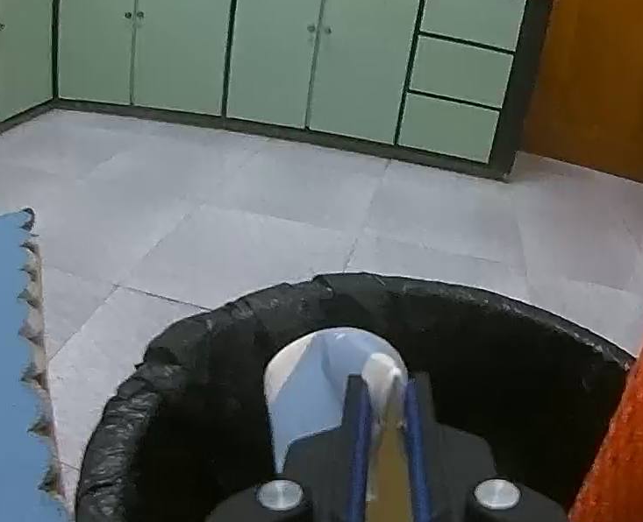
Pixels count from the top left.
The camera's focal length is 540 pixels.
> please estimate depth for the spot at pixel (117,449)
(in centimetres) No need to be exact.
about 22 centimetres
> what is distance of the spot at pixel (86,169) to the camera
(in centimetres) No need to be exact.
about 178 centimetres
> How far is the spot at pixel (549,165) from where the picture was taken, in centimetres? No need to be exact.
about 237 centimetres
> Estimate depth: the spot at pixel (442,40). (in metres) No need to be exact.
about 1.86 metres
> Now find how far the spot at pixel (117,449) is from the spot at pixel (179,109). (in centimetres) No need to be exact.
about 224 centimetres
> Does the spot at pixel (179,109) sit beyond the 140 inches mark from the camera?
no
